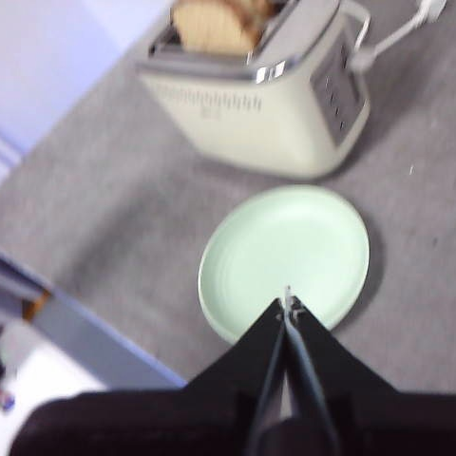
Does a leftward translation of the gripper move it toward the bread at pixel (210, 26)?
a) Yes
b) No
a
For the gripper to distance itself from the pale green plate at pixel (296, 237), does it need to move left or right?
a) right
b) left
b
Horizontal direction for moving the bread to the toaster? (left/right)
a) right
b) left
a
